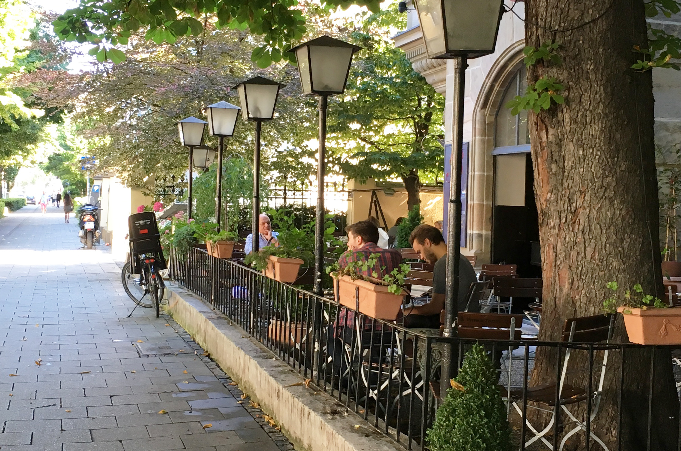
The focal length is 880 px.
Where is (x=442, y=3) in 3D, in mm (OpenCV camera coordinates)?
(543, -1174, 4690)

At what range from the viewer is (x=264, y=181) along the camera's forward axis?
1952 centimetres

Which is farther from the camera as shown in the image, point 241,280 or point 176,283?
point 176,283

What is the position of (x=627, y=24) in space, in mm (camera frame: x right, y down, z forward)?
(1627, -1143, 4971)

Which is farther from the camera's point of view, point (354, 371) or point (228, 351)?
point (228, 351)

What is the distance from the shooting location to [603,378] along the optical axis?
4.86 m

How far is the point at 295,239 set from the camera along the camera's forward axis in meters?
8.06

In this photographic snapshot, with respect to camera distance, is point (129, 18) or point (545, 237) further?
point (129, 18)

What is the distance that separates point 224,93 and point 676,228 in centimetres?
1179

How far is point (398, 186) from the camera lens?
2730 cm

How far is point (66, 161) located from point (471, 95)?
207 ft

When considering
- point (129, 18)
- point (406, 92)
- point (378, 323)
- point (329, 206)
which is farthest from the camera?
point (329, 206)

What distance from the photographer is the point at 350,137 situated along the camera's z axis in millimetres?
24409

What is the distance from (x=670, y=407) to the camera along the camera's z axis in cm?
495

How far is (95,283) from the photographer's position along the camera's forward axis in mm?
17333

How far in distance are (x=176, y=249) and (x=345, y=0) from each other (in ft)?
23.5

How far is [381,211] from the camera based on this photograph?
2668 centimetres

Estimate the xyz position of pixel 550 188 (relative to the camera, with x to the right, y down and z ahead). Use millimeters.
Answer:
(1234, -220, 5144)

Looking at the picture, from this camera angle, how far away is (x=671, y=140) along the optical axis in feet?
33.4

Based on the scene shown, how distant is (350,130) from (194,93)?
18.7ft

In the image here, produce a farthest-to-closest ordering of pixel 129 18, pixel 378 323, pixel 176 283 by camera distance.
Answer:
pixel 176 283
pixel 129 18
pixel 378 323

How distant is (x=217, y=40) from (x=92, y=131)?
3581 millimetres

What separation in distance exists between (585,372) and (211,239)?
7.37 metres
